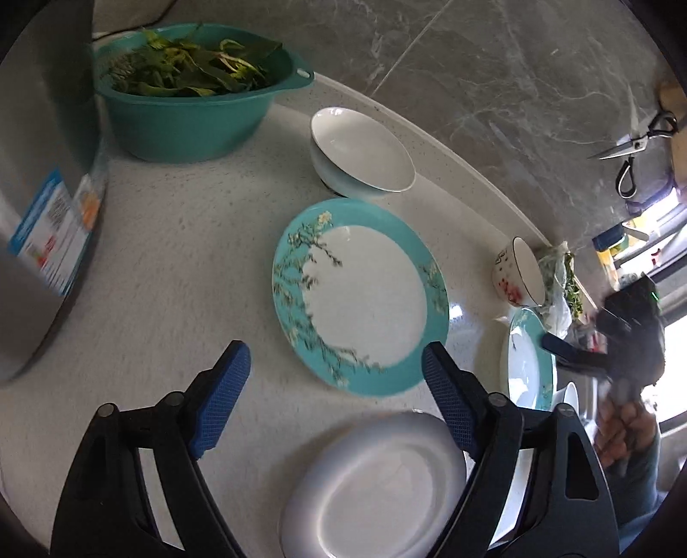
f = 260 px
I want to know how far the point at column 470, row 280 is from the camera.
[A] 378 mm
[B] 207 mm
[A] 378 mm
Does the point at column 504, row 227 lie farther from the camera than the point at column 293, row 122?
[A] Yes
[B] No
[A] Yes
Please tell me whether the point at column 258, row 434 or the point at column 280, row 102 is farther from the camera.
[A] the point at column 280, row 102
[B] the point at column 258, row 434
[A] the point at column 280, row 102
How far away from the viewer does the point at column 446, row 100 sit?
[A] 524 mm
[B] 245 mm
[B] 245 mm
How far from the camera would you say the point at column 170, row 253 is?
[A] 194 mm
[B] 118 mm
[A] 194 mm
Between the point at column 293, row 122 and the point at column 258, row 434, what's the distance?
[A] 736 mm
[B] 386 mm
[B] 386 mm
